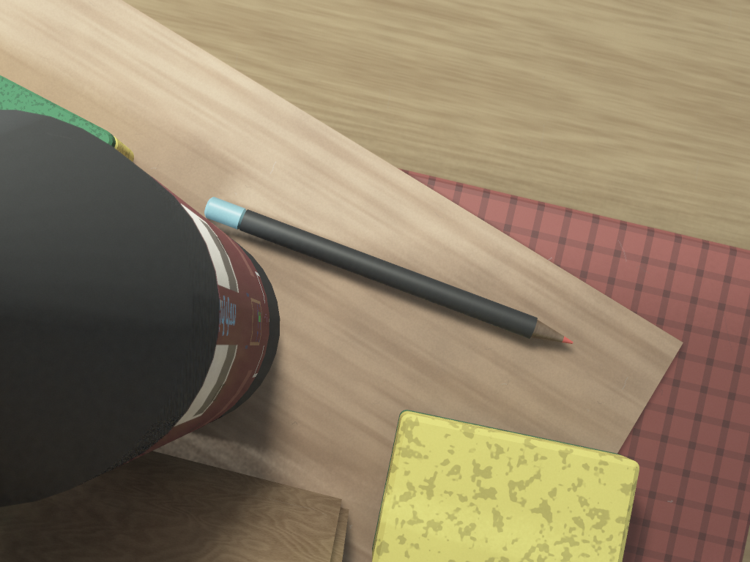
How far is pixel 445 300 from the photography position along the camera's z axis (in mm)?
368

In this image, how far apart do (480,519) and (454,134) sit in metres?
0.903

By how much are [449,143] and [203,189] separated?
85.3 centimetres

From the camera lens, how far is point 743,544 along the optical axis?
1.225ft

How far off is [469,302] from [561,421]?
0.057 metres

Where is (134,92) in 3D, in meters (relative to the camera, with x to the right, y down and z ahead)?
(-0.092, -0.072, 0.381)

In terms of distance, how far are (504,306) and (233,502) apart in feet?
0.409

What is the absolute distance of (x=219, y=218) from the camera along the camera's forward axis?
1.216 ft

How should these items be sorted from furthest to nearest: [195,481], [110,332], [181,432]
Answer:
[195,481], [181,432], [110,332]

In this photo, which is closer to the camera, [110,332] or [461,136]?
[110,332]

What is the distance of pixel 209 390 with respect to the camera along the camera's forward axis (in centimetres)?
24.1

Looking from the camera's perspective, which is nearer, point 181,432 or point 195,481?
point 181,432

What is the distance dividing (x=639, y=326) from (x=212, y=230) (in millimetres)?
185

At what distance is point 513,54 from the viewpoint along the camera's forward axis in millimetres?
1215

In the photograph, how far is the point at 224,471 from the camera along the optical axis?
1.203 feet

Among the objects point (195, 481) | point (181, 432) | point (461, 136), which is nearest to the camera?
point (181, 432)

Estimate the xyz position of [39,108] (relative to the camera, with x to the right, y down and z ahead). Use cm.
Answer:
(-11.7, -6.0, 34.6)

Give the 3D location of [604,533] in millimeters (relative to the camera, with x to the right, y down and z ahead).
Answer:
(79, 88, 345)

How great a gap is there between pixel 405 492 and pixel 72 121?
173 millimetres

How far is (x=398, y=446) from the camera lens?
1.141 feet

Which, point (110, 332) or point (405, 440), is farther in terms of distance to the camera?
point (405, 440)

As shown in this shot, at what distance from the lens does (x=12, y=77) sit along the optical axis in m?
0.381

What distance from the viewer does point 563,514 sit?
346mm
